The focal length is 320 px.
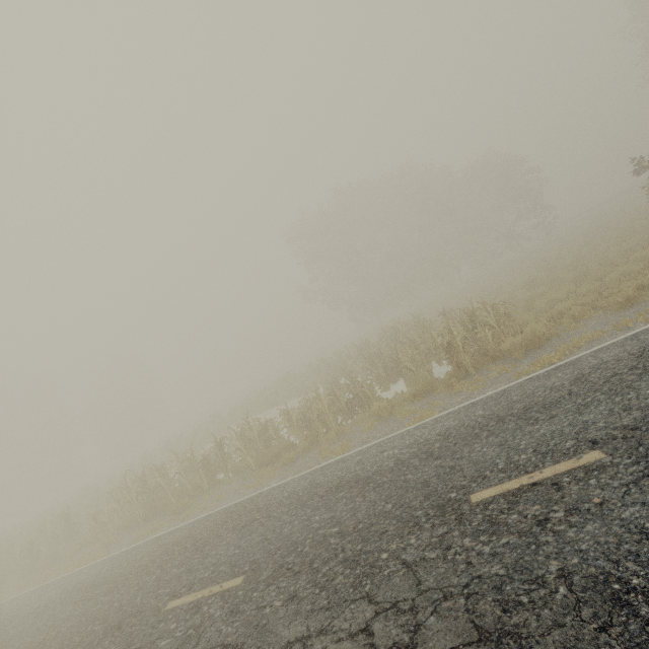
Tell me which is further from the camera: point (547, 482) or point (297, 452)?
point (297, 452)

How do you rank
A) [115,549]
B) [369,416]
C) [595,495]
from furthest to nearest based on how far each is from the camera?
[115,549] → [369,416] → [595,495]

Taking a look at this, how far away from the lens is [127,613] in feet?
21.4

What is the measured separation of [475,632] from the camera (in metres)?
3.02

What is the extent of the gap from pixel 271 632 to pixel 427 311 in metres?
29.2

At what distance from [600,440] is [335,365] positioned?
17.5 meters

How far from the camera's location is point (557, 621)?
2.78 metres

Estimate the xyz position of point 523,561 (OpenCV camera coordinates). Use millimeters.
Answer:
(2086, 2478, 3396)

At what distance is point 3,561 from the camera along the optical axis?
58.6 ft

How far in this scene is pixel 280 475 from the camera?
34.0 feet

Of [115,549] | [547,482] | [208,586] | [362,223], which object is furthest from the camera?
[362,223]

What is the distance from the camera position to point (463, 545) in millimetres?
3957

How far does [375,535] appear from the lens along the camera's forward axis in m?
4.91

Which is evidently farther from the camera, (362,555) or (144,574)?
(144,574)

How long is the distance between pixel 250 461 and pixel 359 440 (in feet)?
16.4

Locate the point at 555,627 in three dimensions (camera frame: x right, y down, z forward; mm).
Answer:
(1954, 2563, 2748)

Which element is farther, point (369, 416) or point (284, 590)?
point (369, 416)

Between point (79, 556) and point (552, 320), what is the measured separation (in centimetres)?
2030
